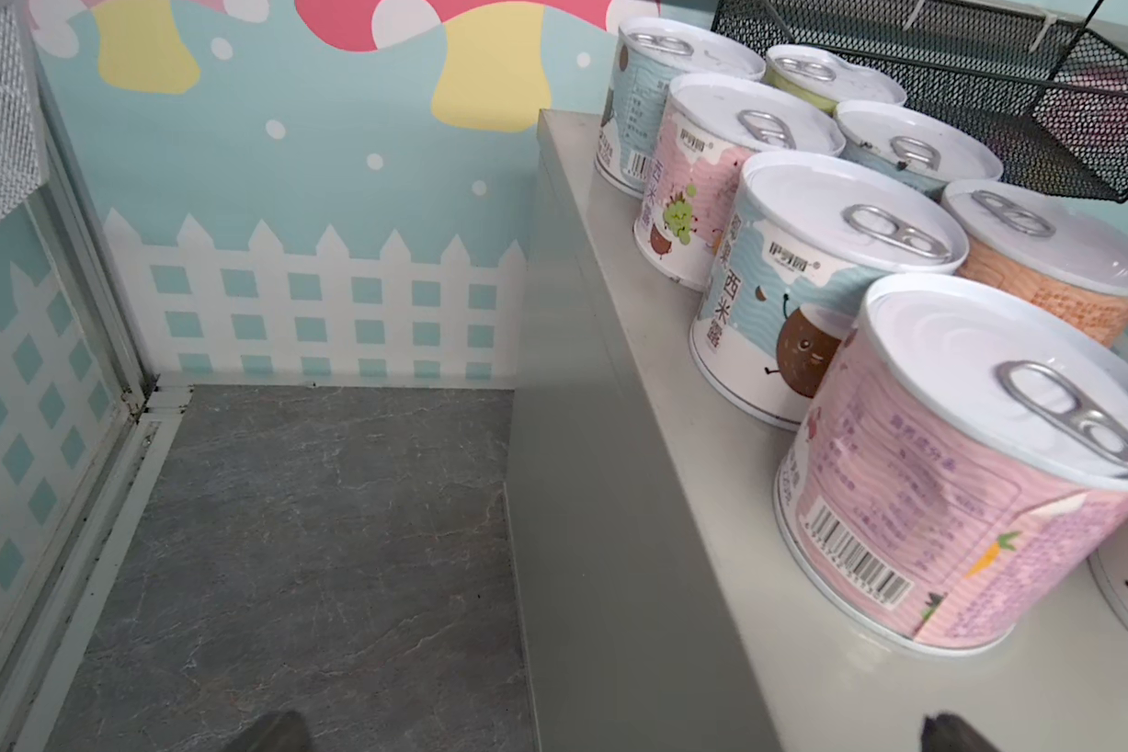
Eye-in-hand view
(1) Estimate the real-world distance between the orange can at [1061, 259] and the pink-labelled can at [987, 438].
Solution: Looks like 5 inches.
(2) Measure the pink-labelled can at [987, 438] for me, longest side.
Solution: I make the pink-labelled can at [987, 438] about 4 inches.
(3) I want to know how far the orange can at [1061, 259] is from the camera.
Solution: Around 8 inches.
(4) Tell me how far into the scene the pink-labelled can at [987, 438] sits, measured from the camera.
Solution: 5 inches.
